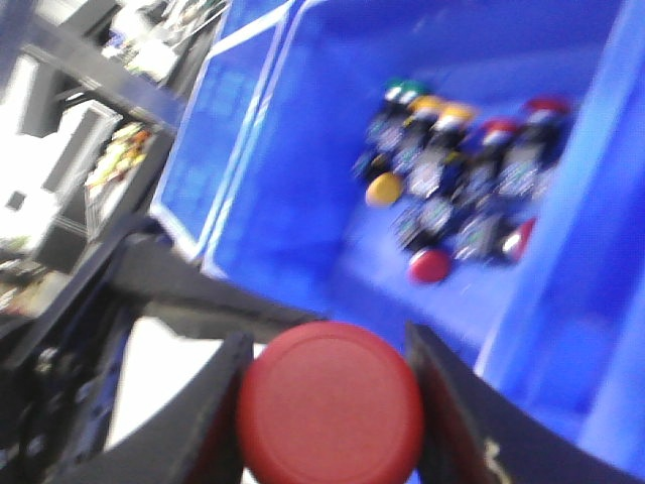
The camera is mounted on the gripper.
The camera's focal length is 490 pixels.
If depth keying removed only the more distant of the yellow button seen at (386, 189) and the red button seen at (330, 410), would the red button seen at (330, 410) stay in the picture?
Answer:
yes
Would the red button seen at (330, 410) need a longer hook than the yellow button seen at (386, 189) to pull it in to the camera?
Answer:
no
